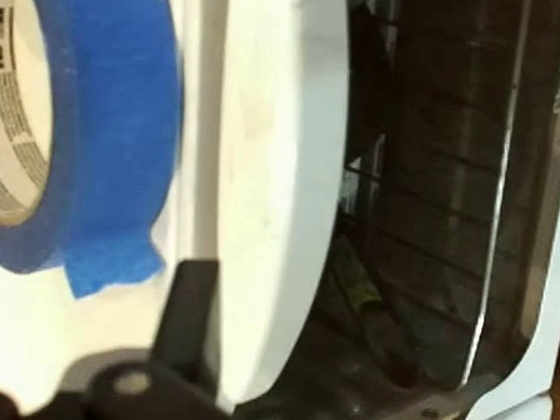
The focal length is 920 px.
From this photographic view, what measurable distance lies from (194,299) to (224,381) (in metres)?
0.098

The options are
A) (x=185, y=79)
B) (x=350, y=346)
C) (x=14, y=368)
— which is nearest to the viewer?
(x=185, y=79)

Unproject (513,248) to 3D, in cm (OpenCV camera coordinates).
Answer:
(8.3, 1.3, 32.5)

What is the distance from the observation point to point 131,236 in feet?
0.752

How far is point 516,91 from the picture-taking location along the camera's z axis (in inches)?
12.05

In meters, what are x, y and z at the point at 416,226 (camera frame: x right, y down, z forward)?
(0.053, 0.006, 0.351)

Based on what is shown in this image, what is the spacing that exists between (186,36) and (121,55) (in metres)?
0.017

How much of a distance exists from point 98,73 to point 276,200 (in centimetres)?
4.8

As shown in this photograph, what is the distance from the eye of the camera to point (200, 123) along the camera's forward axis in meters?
0.216

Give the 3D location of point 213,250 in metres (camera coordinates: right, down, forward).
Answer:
(-0.017, 0.010, 0.231)

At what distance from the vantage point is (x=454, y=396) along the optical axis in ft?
1.121

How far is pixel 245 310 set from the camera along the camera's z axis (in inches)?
8.46

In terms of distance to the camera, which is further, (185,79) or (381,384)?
(381,384)

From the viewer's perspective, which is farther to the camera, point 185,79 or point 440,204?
point 440,204

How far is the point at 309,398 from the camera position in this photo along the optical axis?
0.336 meters

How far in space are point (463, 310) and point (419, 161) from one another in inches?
2.29

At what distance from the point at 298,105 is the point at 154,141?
1.62 inches

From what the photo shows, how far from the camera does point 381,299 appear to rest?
1.044 ft

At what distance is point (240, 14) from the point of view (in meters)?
0.194

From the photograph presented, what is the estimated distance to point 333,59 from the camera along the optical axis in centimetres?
19.1

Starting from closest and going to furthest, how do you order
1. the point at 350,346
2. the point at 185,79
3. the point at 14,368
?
the point at 185,79 < the point at 14,368 < the point at 350,346

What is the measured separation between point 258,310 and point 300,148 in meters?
0.042
